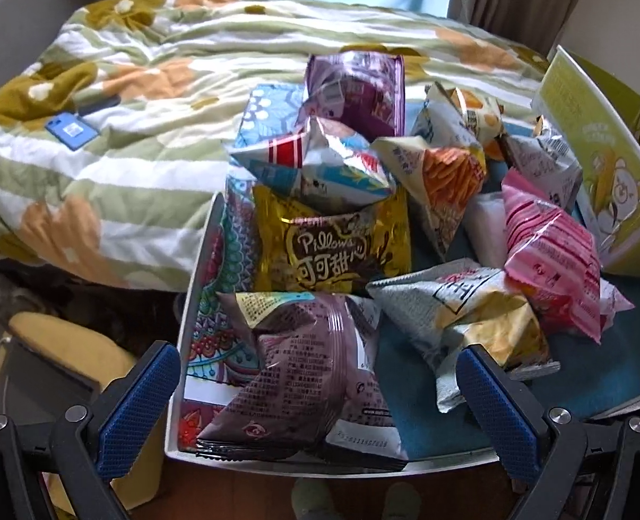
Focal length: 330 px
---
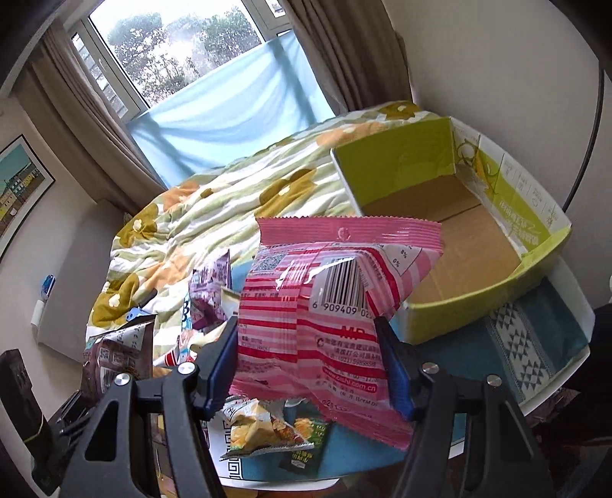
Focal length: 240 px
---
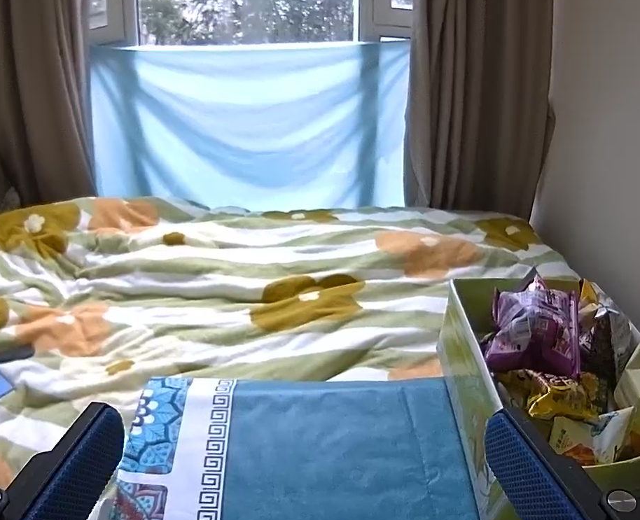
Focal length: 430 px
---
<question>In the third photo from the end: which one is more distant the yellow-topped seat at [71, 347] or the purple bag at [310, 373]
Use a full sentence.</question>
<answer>Comparing how far the yellow-topped seat at [71, 347] and the purple bag at [310, 373] are from the camera, the farther is the yellow-topped seat.</answer>
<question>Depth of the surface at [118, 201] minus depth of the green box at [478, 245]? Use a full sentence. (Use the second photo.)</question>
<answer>Taking the green box at [478, 245] as the reference, the surface at [118, 201] is farther away by 0.869 m.</answer>
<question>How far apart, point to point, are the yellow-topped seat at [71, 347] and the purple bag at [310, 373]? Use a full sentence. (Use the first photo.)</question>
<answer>The distance from the yellow-topped seat at [71, 347] to the purple bag at [310, 373] is 0.568 m.</answer>
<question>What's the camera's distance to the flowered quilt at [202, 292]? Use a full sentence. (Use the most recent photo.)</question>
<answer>The depth at the flowered quilt at [202, 292] is 1.027 m.</answer>
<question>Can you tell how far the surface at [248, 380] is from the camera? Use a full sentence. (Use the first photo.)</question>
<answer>Seen from the camera, the surface at [248, 380] lies at a depth of 0.197 m.</answer>
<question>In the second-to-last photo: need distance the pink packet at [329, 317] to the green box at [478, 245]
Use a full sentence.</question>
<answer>Taking depth into account, the pink packet at [329, 317] and the green box at [478, 245] are 0.317 m apart.</answer>
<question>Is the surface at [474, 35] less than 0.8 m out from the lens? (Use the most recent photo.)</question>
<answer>no</answer>
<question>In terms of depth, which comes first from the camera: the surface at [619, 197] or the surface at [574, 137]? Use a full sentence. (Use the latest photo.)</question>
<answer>Of the surface at [619, 197] and the surface at [574, 137], nearest the camera position is the surface at [619, 197].</answer>
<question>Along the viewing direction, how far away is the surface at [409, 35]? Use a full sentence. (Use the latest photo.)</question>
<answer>The estimated depth of the surface at [409, 35] from the camera is 1.429 m.</answer>
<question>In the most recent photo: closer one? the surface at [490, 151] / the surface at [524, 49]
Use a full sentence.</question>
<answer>Between the surface at [490, 151] and the surface at [524, 49], the one that comes first in depth is the surface at [524, 49].</answer>
